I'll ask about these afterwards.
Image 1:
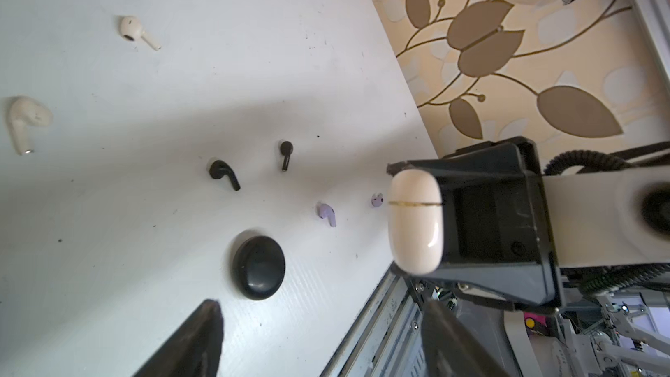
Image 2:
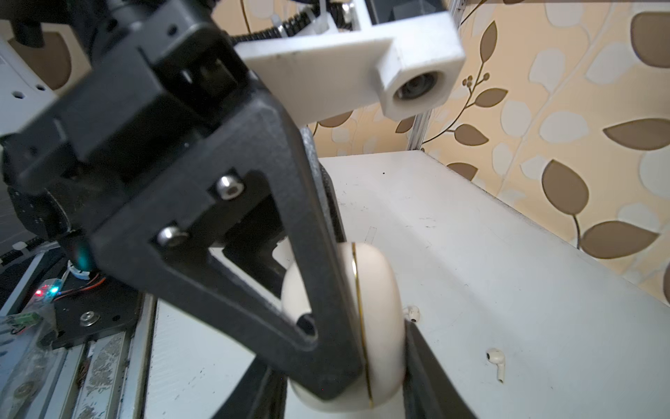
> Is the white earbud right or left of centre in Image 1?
left
